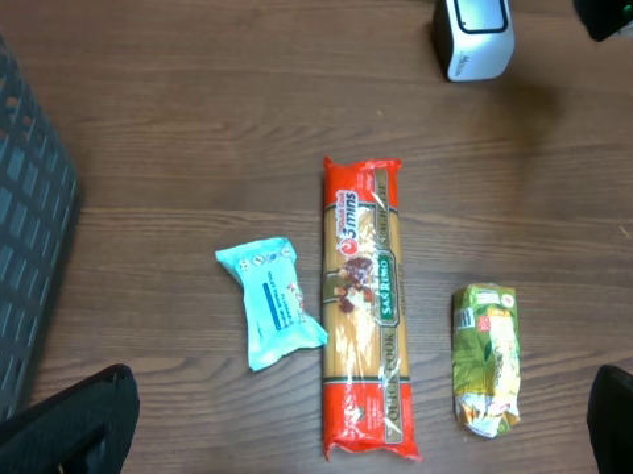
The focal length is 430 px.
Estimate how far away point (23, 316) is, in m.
0.342
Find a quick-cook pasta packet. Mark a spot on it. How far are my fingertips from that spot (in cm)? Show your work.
Where the fingertips would meet: pixel (351, 389), depth ~ 9.5 cm
Quick-cook pasta packet: pixel (368, 403), depth ~ 38.6 cm
Ahead = object depth - fingertip depth = 38.6 - 9.5 = 29.1 cm
Right of the fingertips ~ 1.2 cm
Down from the fingertips ~ 11.6 cm
Straight-line distance = sqrt(ahead**2 + right**2 + down**2) = sqrt(29.1**2 + 1.2**2 + 11.6**2) = 31.3 cm
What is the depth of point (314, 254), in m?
0.472
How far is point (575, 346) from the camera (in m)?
0.466
